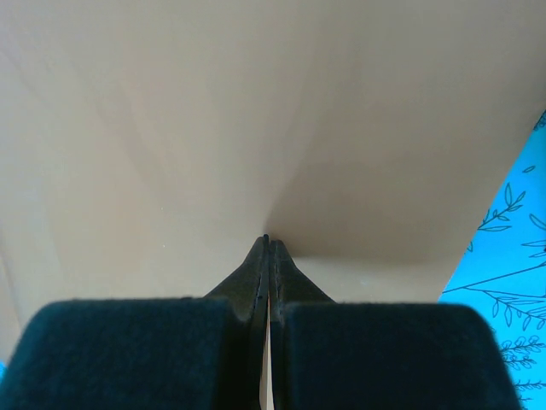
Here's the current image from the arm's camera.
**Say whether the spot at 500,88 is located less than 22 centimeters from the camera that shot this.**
yes

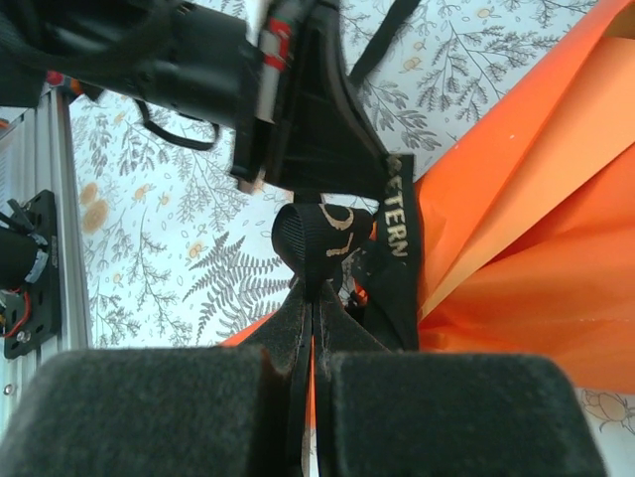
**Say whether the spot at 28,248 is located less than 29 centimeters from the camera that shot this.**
no

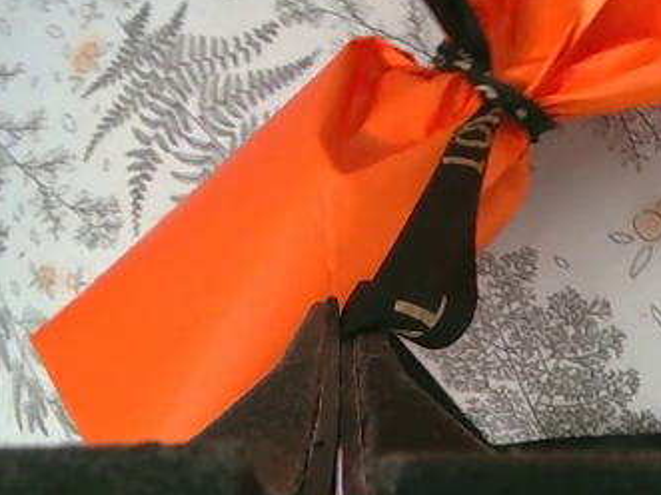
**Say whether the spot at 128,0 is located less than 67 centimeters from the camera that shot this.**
yes

